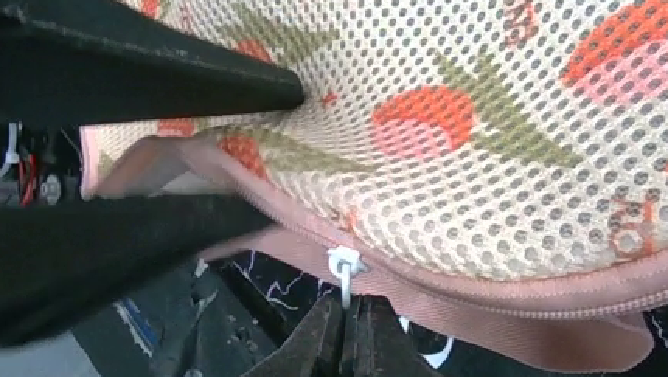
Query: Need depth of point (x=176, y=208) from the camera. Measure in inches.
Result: 5.5
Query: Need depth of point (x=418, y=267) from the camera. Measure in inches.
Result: 4.9
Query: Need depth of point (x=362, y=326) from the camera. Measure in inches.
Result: 4.6
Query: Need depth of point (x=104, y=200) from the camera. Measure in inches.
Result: 5.2
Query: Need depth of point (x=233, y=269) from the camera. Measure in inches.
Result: 12.2
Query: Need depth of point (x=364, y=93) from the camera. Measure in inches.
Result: 6.1
